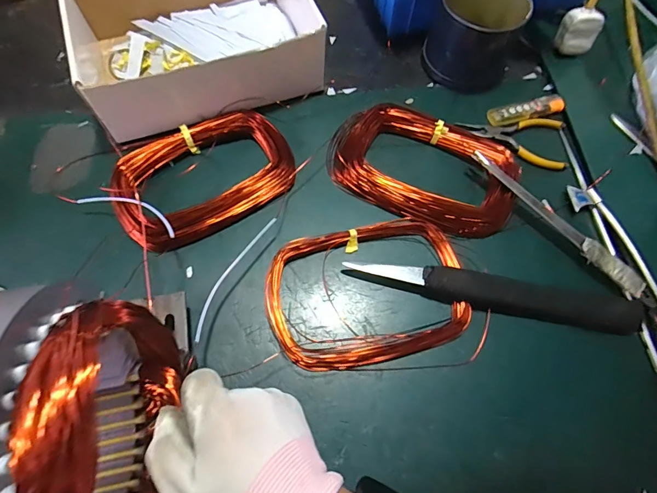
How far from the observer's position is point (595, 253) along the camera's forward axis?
36.0 cm

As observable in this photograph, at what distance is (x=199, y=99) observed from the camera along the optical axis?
402mm

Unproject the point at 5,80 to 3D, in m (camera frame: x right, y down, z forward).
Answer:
(-0.373, -0.191, 0.447)

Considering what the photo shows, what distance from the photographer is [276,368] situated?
33.0 cm

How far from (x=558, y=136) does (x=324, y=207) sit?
27.9cm

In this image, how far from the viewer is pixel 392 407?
0.326 meters

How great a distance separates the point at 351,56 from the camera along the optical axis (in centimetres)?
48.4

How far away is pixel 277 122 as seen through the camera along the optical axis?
431 millimetres

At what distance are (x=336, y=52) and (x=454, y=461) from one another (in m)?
0.462

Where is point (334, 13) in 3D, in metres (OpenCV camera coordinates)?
(0.008, -0.306, 0.511)

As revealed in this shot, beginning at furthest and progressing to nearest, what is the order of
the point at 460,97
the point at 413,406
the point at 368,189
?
the point at 460,97, the point at 368,189, the point at 413,406

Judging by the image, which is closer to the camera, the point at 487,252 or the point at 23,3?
the point at 487,252

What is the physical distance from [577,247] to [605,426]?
6.14 inches

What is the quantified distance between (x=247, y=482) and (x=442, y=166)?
0.346 meters

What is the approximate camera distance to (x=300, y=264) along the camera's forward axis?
365 millimetres

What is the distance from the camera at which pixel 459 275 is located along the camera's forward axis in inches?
13.69

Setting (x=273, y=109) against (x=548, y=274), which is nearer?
(x=548, y=274)

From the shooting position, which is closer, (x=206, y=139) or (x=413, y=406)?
(x=413, y=406)

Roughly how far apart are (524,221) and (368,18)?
33.1cm

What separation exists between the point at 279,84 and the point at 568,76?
36.3cm

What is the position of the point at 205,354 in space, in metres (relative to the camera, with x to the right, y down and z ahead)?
(-0.105, 0.093, 0.332)

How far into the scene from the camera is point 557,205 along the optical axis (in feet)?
1.337

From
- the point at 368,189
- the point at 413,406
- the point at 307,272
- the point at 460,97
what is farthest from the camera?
the point at 460,97
